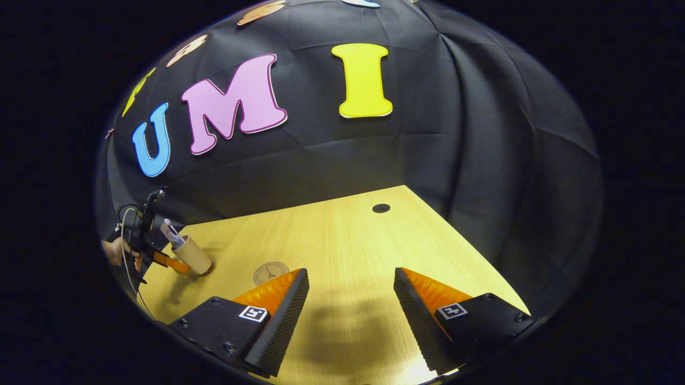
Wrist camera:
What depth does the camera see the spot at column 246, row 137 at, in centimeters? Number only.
44.0

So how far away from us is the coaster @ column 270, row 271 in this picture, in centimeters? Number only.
32.2

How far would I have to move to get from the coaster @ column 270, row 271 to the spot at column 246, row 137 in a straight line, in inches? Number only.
17.1

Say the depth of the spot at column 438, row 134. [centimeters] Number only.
50.0

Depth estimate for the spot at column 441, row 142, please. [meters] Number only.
0.510

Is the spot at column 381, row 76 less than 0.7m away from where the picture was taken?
Yes

